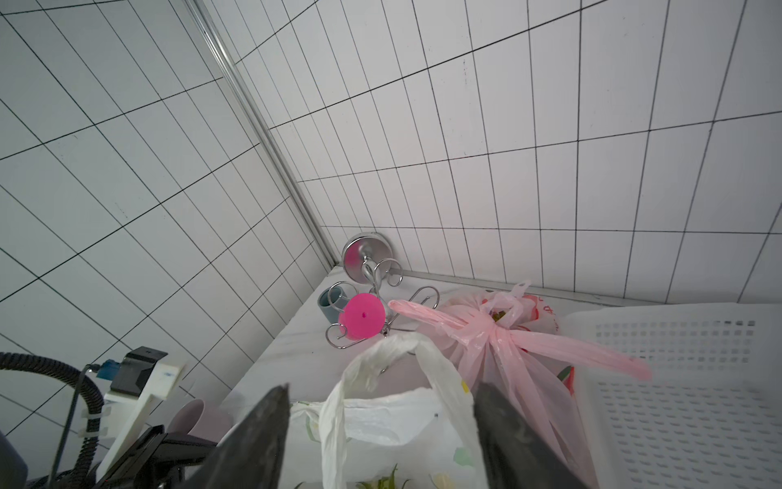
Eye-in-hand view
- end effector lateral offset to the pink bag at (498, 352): right 14.1 cm
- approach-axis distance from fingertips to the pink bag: 18.0 cm
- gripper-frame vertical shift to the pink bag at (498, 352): down 16.9 cm
